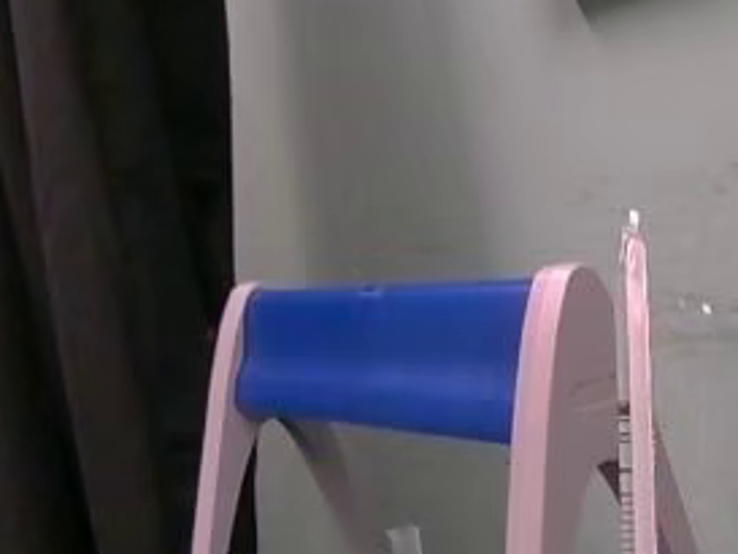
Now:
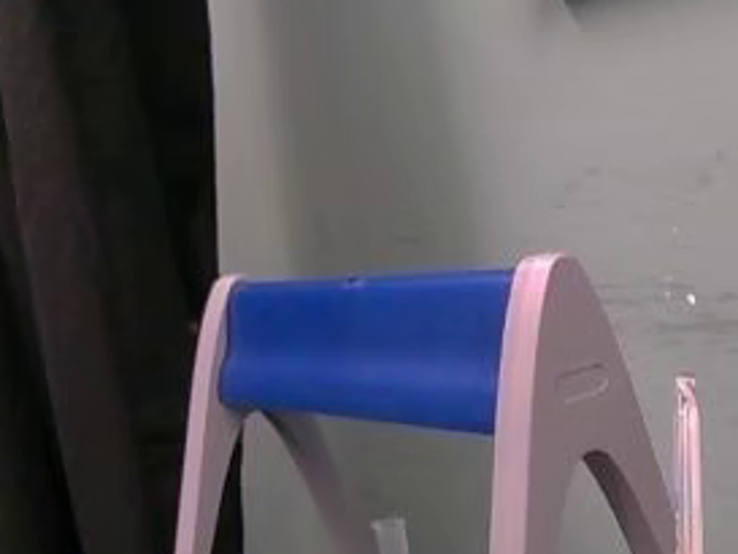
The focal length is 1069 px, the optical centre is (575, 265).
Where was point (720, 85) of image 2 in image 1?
[736, 94]
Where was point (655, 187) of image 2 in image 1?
[671, 196]
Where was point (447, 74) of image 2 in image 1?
[464, 82]
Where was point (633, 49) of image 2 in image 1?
[650, 59]
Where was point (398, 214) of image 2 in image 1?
[414, 222]
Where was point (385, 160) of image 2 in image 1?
[401, 168]
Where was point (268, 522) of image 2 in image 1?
[283, 528]
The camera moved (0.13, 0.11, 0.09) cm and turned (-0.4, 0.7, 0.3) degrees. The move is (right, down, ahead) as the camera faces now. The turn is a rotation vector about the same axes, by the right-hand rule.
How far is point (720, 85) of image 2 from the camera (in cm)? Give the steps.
Match in image 1: (736, 94)
Lens distortion: small
With the camera's turn undone = (736, 94) rotated by (0.4, -0.7, -0.3) degrees = (722, 86)
Disparity in x = 722 − 720 = 2 px, too small to triangulate
Depth ≈ 82.1 cm
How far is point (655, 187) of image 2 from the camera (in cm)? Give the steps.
Match in image 1: (671, 196)
Lens distortion: small
With the camera's turn undone = (671, 196) rotated by (0.4, -0.7, -0.3) degrees = (658, 188)
Disparity in x = 658 − 655 = 3 px, too small to triangulate
Depth ≈ 88.5 cm
